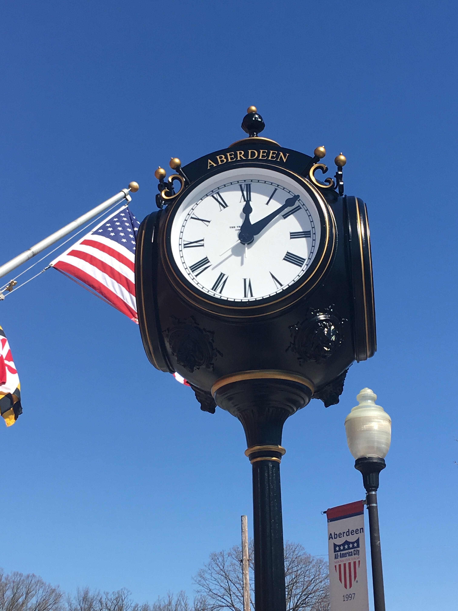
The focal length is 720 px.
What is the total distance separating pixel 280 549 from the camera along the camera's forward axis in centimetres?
335

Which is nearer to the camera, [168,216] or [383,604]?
[168,216]

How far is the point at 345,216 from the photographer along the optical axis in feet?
11.8

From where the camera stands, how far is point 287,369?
3.55 metres

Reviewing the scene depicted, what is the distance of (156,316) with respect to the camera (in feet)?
12.0

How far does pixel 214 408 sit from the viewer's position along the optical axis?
159 inches

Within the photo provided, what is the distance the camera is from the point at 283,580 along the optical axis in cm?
323

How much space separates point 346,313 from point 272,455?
0.80 meters

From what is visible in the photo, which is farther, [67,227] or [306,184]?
[67,227]

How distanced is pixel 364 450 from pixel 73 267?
6.22 metres

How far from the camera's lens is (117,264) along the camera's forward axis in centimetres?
1177

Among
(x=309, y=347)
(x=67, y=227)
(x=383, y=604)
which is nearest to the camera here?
(x=309, y=347)

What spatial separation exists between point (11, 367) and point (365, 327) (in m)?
6.92

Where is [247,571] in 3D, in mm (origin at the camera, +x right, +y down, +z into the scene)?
(805, 11338, 30734)

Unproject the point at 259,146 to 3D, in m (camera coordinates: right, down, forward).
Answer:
(0.17, -0.88, 3.99)

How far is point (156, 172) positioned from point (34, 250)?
7198 millimetres

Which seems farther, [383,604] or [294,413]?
[383,604]

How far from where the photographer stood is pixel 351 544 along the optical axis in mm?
6707

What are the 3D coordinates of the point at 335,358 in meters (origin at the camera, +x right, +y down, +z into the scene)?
(0.52, 0.26, 3.55)

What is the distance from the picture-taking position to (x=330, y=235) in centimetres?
351

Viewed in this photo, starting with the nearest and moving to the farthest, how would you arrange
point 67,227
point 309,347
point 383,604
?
point 309,347, point 383,604, point 67,227

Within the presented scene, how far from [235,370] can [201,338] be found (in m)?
0.24

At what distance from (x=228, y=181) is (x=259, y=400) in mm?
1163
